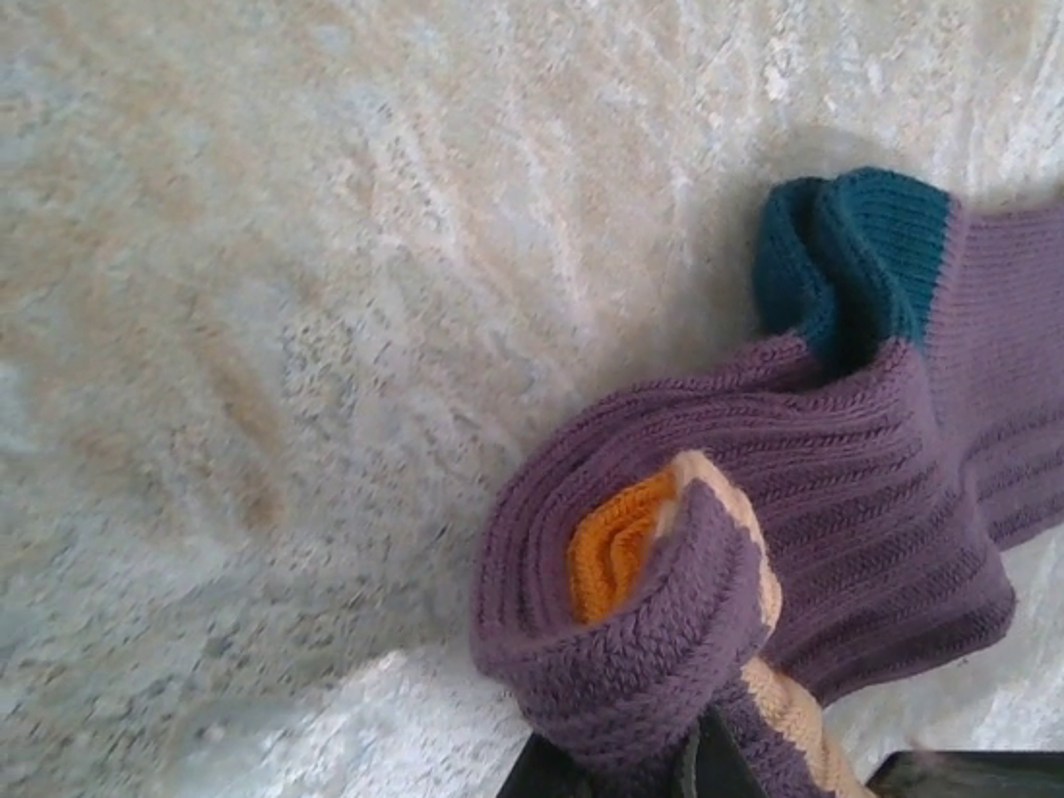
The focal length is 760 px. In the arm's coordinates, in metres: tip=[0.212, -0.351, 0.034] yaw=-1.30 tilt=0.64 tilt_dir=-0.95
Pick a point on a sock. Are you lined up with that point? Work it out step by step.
Sock: pixel (902, 436)
Where the gripper would land if lowered vertically: (525, 630)
Offset right in the image ≈ 0.055 m
Offset up in the image ≈ 0.027 m
Image right, in the arm's axes = (cos(yaw), sin(yaw)) = (cos(-1.30), sin(-1.30)) = (0.267, -0.964)
Image up, in the arm's axes = (-sin(yaw), cos(yaw)) = (0.964, 0.267)
Move = offset right · image right + offset up · image up = 0.055 · (0.267, -0.964) + 0.027 · (0.964, 0.267) = (0.041, -0.046) m
New position = tip + move = (0.212, -0.351) + (0.041, -0.046) = (0.253, -0.397) m
Length of the move = √(0.041² + (-0.046)²) = 0.062 m
Lined up (within 0.02 m)? 0.062 ≥ 0.02, so no
